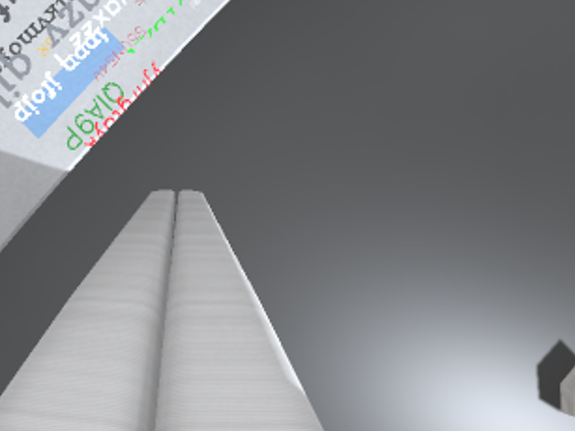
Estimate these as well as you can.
> How far is the surface at 330,29 from where the picture was taken? A rough figure will do. Spell it out.
seven inches
> At what distance from the camera does the surface at 523,334 appear? A rough figure will do. Spell it out.
ten inches
> Does the surface at 450,261 sit beyond the 13 inches mark from the camera? Answer yes or no.
no
> If I'm looking through this camera, how far away is the surface at 23,231? A rough figure will do. Spell it out.
five inches
> Distance of the surface at 523,334 relative to the surface at 330,29? A rough figure will do. Spell it out.
seven inches
> depth of the surface at 300,62
A rough figure will do. Spell it out.
seven inches
> Length of the straight line joining the surface at 517,207 and the surface at 23,231? A rough figure will do. Spell it out.
eight inches
